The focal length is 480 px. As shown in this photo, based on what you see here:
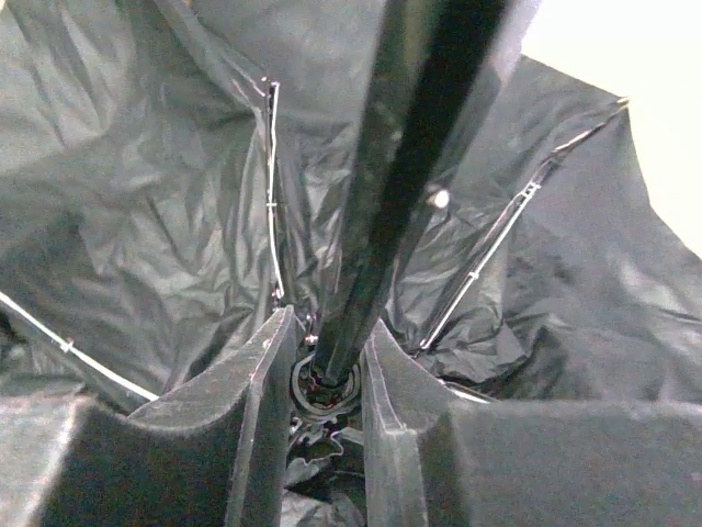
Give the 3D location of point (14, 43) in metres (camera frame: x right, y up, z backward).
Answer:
(-0.245, 0.160, -0.339)

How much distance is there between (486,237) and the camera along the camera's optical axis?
0.382 meters

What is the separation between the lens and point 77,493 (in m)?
0.030

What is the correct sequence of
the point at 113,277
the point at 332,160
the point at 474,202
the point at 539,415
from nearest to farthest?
the point at 539,415 < the point at 113,277 < the point at 332,160 < the point at 474,202

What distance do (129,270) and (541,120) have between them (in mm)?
369

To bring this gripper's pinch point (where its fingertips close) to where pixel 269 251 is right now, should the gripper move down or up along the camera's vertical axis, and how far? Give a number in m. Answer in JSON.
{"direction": "up", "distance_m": 0.026}

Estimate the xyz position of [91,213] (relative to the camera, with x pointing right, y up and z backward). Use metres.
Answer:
(-0.184, 0.035, -0.334)

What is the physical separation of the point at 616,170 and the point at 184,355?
406 millimetres

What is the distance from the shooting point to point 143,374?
0.306 metres

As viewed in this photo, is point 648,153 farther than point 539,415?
Yes

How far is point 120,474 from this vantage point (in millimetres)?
30

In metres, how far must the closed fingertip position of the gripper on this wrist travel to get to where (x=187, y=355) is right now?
0.196

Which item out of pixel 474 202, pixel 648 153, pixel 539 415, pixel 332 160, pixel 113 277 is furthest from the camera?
pixel 648 153

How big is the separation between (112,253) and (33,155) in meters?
0.088

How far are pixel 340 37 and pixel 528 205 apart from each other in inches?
8.54

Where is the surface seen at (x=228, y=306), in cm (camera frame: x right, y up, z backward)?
(-8.3, -2.9, -32.3)

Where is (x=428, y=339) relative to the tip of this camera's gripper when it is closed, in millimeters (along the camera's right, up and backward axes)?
(60, -34, -175)

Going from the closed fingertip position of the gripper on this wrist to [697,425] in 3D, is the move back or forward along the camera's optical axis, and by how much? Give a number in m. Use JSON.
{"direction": "back", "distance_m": 0.115}

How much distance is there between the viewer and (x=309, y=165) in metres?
0.361

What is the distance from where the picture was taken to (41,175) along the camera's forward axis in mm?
327

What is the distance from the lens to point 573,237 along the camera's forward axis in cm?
41.9

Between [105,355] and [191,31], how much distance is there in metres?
0.242

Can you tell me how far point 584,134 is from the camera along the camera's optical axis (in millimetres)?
435

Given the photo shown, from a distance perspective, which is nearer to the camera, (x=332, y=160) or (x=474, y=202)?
(x=332, y=160)

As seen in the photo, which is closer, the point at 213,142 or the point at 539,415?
the point at 539,415

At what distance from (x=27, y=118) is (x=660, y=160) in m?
0.547

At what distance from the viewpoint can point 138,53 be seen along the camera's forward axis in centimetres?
35.5
